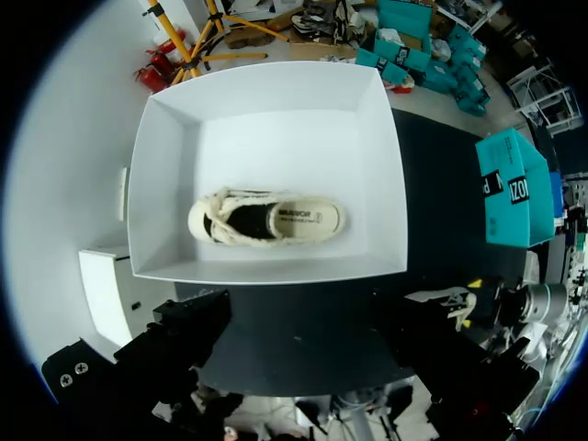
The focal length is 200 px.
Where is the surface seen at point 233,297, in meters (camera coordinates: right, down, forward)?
(-0.127, 0.138, 0.342)

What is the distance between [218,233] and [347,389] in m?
0.472

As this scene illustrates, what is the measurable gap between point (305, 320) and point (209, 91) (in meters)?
0.451

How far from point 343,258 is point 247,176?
0.224 metres

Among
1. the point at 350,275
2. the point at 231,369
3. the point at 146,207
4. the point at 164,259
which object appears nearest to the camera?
the point at 350,275

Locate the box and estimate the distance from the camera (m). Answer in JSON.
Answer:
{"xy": [265, 101], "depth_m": 0.301}

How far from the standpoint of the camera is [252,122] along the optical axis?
339 mm

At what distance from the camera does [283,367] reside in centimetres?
34.5

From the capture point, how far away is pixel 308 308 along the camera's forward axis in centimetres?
34.4

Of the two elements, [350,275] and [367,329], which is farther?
[367,329]

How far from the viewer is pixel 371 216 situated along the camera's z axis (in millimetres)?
319

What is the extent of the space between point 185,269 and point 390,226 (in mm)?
311

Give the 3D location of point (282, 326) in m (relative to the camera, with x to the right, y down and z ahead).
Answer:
(-0.033, 0.198, 0.344)

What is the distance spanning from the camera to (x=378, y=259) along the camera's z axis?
28.1 centimetres

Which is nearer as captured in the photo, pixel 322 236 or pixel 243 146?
pixel 322 236

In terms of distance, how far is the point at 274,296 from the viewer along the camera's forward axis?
1.126ft

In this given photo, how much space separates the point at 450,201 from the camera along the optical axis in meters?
0.347

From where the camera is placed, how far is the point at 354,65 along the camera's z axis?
20.0 cm
